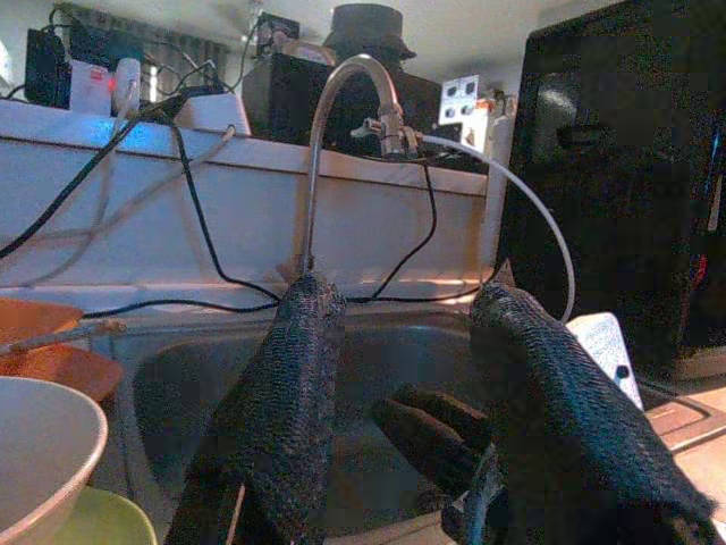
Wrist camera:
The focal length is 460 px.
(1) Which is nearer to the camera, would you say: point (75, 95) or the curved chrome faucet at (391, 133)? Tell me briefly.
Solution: The curved chrome faucet at (391, 133) is closest.
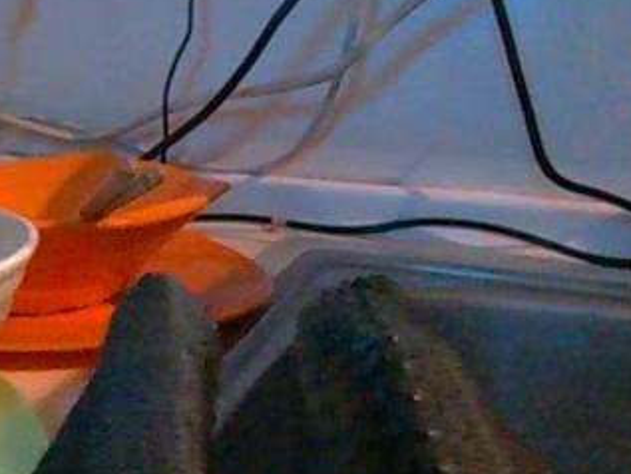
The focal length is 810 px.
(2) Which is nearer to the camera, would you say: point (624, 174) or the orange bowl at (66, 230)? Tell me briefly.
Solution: The orange bowl at (66, 230) is closest.
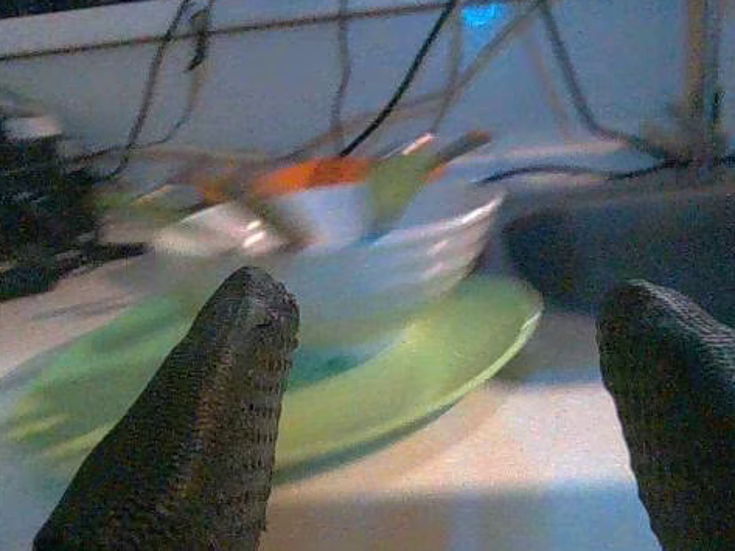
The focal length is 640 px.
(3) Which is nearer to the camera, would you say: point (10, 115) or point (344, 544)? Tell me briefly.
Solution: Point (344, 544) is closest.
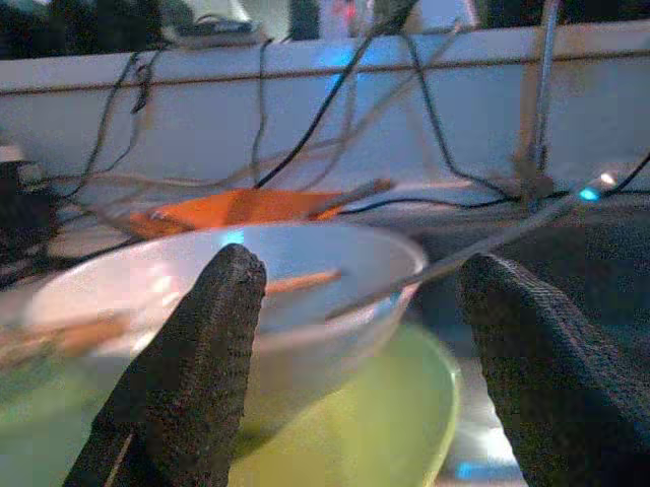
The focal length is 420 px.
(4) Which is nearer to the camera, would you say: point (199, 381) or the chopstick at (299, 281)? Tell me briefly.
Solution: Point (199, 381) is closest.
